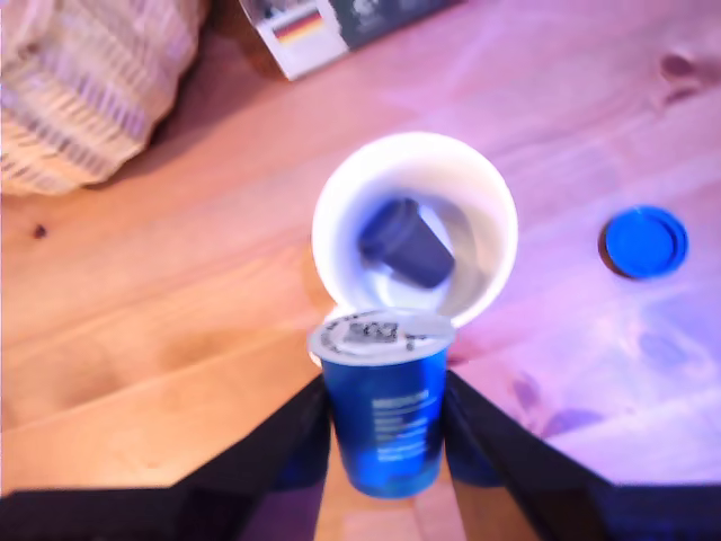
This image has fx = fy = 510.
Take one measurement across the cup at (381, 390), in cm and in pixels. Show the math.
Real span ~ 4.3 cm
Opposite edges: (381, 310), (381, 497)
Span in the image = 497 - 310 = 187 px
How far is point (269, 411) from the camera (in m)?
0.282
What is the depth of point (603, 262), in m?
0.263
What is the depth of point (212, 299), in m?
0.301
